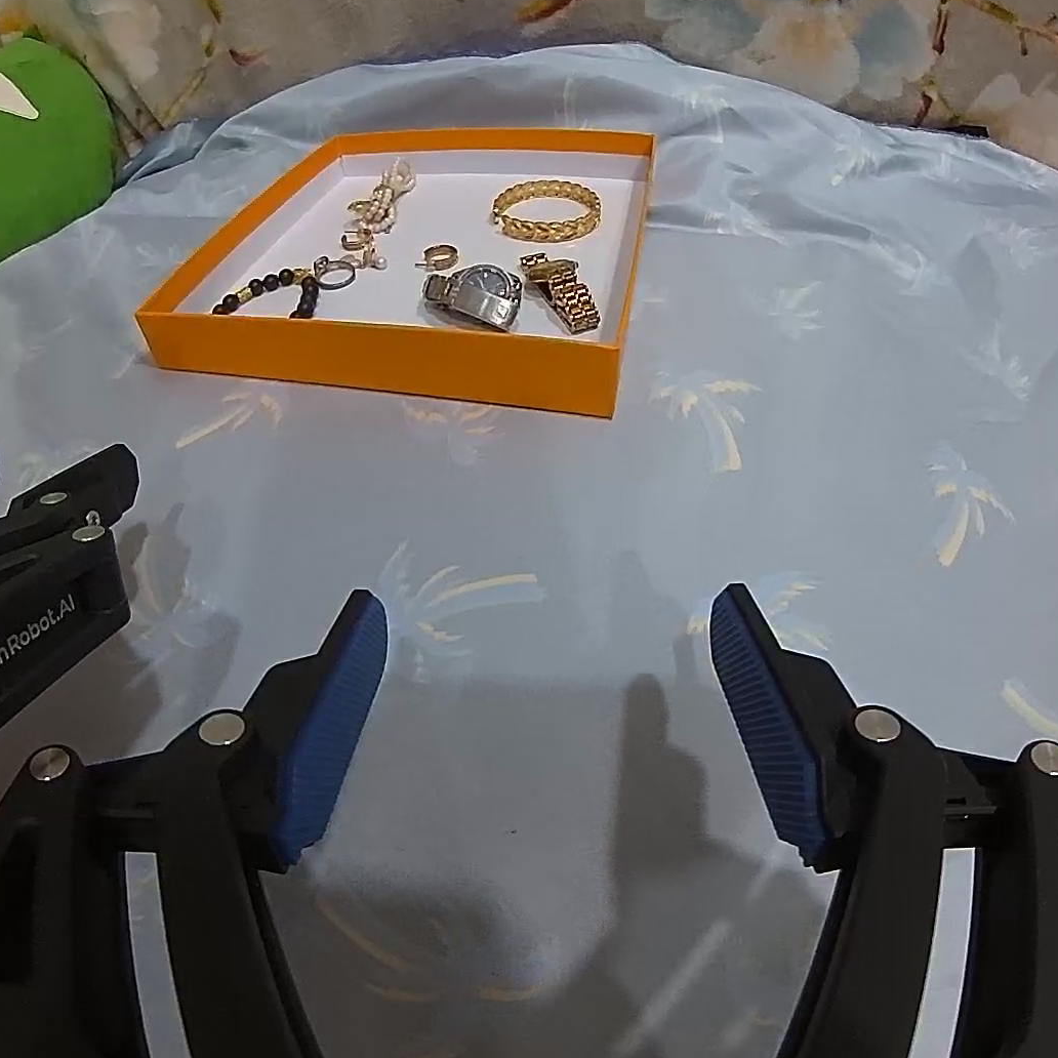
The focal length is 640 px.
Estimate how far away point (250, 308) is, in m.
0.275
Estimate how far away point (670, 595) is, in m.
0.164
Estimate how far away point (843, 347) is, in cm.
24.5
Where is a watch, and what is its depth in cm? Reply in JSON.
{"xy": [486, 293], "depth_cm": 24.5}
